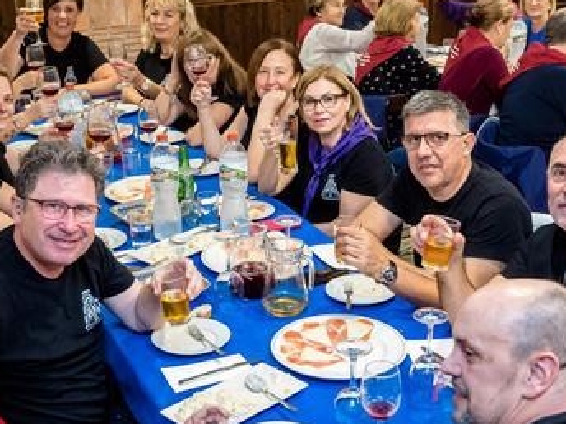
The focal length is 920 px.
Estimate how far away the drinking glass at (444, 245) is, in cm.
246.9
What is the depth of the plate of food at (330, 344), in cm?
234.6
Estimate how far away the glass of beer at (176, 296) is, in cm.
239.6
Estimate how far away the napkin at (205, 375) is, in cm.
227.1
